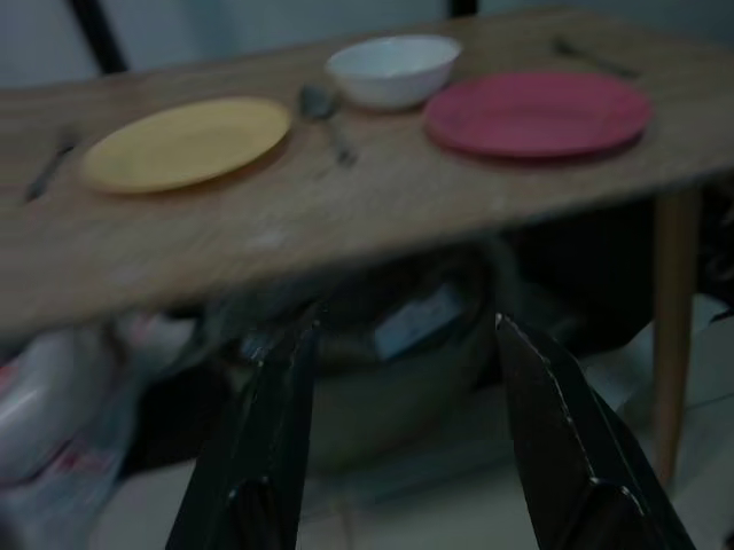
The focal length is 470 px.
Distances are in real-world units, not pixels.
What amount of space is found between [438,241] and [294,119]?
26.1 cm

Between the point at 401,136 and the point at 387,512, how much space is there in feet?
2.151

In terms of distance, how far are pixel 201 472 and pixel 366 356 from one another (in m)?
0.566

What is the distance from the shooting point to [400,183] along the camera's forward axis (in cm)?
38.8

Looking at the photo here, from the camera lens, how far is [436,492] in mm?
826

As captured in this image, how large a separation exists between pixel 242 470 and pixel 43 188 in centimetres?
49.9

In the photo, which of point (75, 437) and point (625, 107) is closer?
point (625, 107)

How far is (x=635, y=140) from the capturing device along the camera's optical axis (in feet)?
1.306

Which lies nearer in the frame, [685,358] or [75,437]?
[685,358]

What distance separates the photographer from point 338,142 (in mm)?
457

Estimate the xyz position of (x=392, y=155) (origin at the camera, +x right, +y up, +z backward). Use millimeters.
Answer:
(21, 108, -425)

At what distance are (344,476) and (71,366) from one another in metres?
0.545

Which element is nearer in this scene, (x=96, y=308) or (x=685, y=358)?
(x=96, y=308)

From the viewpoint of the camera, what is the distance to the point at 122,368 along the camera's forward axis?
986mm

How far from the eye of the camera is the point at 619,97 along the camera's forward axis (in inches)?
16.93

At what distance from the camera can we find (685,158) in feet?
1.203

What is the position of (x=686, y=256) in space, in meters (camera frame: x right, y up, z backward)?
(0.379, 0.022, -0.555)

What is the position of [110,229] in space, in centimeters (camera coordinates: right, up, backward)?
(-21.4, 3.7, -38.6)

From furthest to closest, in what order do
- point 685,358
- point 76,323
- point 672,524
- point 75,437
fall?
point 75,437, point 685,358, point 76,323, point 672,524

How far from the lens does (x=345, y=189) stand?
1.290ft

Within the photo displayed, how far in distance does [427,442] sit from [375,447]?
6.46 inches

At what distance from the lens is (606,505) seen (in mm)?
67

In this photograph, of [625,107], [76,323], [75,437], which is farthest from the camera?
[75,437]
